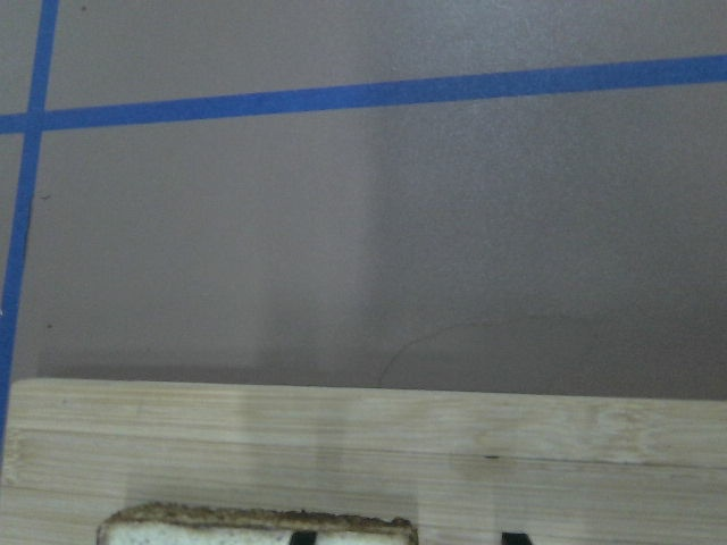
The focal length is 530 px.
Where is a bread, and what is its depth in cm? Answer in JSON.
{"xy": [152, 522], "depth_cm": 17.7}
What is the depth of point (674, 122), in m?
0.190
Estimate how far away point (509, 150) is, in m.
0.202
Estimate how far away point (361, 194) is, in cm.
21.3
